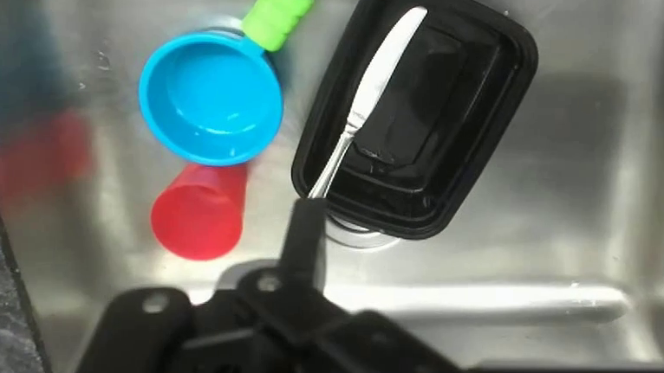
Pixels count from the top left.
> How far is it from point column 412, row 32 over to the blue dish at column 211, row 96?
A) 11.0 cm B) 18.5 cm
B) 18.5 cm
> please estimate depth for the knife at column 377, row 81
A) 29.9 cm B) 54.5 cm C) 9.0 cm D) 16.4 cm
B) 54.5 cm
> Okay, the red cup at column 198, row 212 versus point column 167, row 356: which one's closer to the camera?
A) the red cup at column 198, row 212 B) point column 167, row 356
B) point column 167, row 356
> Camera distance of point column 222, row 139?
A) 102.8 cm B) 57.0 cm
B) 57.0 cm
> Is the blue dish at column 211, row 96 at less than 100 cm from the camera?
A) No B) Yes
B) Yes
> How far back from the lens is the black tray at column 429, row 117?
A) 57.0 cm B) 104.4 cm
A) 57.0 cm
> What is the Euclidean distance between point column 167, row 356 and the red cup at column 198, row 212?
A) 161.2 cm B) 296.8 cm C) 47.6 cm D) 87.6 cm
C) 47.6 cm
